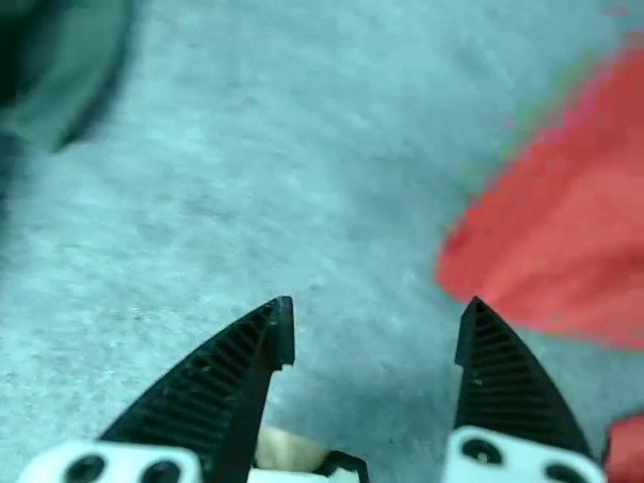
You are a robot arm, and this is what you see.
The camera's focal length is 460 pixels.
[request] Estimate depth: the spot at x=440, y=249. Measure in centimetres.
[reply] Close to 17.4 cm.
[request] Checking: how far is the spot at x=185, y=236 from my camera right now, in centimetres?
[reply] It's about 17.2 cm away.
[request] How long would a straight line from the spot at x=99, y=237 to the spot at x=185, y=236 be, in centimetres?
[reply] It comes to 3.1 cm.
